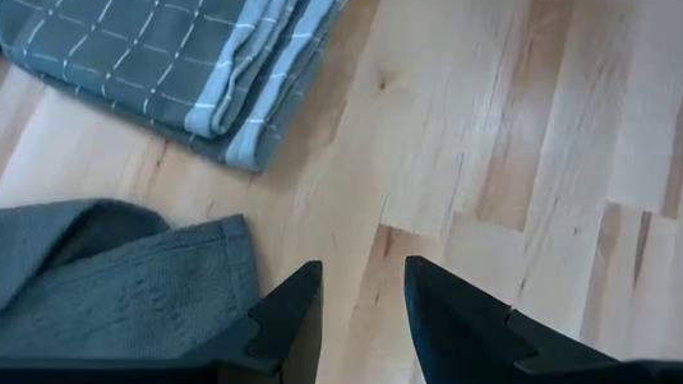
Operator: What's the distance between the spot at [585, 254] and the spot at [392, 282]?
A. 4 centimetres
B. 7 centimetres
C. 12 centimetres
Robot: C
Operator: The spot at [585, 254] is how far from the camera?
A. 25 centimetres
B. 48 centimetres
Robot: A
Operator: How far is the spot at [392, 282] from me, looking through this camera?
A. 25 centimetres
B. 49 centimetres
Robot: A
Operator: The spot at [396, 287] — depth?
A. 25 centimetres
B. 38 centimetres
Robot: A
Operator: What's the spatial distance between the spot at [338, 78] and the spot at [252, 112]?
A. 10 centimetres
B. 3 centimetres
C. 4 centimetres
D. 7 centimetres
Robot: D
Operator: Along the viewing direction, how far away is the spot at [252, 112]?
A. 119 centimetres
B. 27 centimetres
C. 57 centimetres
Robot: B
